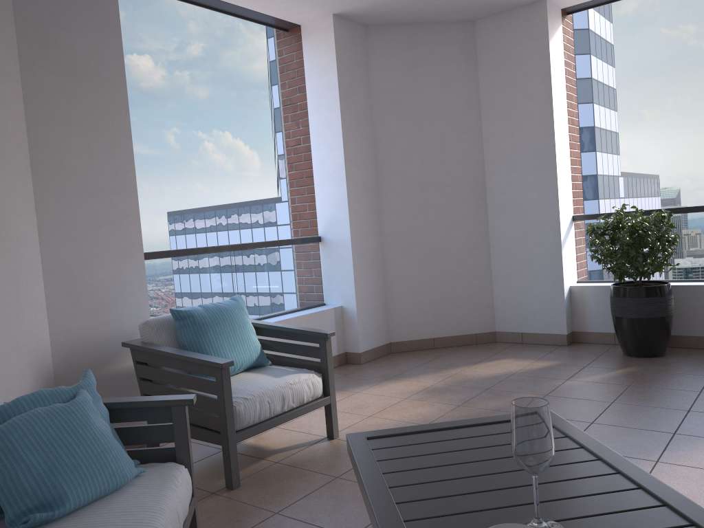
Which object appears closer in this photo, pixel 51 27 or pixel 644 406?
pixel 51 27

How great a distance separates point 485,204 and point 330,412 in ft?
9.48

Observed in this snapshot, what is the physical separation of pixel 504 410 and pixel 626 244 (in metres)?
1.74

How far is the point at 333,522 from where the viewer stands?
240 centimetres

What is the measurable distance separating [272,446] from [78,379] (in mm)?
1086

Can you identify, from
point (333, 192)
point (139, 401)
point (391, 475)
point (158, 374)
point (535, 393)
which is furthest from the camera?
point (333, 192)

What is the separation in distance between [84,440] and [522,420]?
130 centimetres

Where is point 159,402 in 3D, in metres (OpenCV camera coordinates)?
(-0.68, 0.49, 2.14)

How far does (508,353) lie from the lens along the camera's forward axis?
5122 millimetres

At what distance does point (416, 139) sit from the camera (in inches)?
213

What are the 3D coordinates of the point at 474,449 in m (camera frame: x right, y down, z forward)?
(0.36, 0.55, 1.82)

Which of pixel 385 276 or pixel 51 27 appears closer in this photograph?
pixel 51 27

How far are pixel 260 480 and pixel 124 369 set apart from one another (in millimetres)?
1089

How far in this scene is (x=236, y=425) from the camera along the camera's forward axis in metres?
2.84

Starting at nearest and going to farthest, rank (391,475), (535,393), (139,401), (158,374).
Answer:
(391,475) < (139,401) < (158,374) < (535,393)

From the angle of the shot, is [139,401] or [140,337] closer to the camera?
[139,401]

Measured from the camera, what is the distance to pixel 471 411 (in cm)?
365

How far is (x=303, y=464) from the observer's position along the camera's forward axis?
9.95 feet

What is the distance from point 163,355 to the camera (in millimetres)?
2992

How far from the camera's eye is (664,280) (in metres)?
5.00

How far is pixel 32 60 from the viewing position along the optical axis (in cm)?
307

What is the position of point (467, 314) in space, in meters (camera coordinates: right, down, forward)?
(1.05, 0.46, 5.56)

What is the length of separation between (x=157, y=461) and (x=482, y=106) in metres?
4.33
